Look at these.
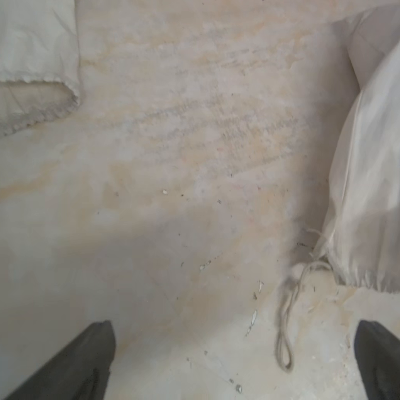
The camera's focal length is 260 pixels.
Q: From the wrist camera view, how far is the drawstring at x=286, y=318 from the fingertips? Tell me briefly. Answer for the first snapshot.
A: 115 mm.
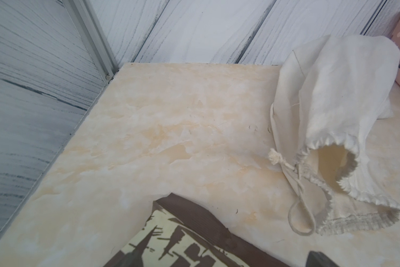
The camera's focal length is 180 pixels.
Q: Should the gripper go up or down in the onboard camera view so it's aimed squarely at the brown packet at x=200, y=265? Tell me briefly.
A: Nudge it down.
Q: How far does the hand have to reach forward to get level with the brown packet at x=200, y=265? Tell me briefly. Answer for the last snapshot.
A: Approx. 14 mm.
